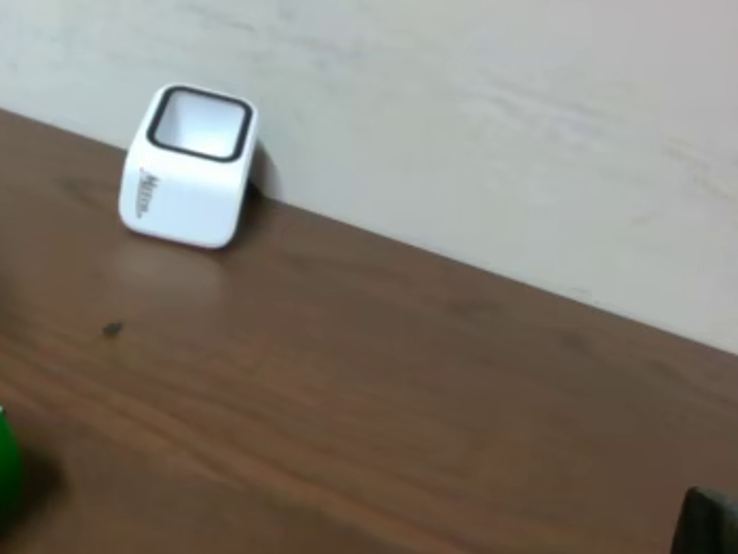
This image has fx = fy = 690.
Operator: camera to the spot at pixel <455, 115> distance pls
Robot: The spot at pixel <455, 115> sits about 56.2cm away.
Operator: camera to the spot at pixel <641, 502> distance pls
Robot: The spot at pixel <641, 502> sits about 39.1cm away.
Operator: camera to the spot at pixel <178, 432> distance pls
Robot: The spot at pixel <178, 432> sits about 33.3cm away.
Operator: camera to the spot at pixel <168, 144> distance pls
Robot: The spot at pixel <168, 144> sits about 48.1cm away.
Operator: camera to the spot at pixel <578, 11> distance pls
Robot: The spot at pixel <578, 11> sits about 51.9cm away.
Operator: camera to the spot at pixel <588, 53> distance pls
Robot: The spot at pixel <588, 53> sits about 52.9cm away.
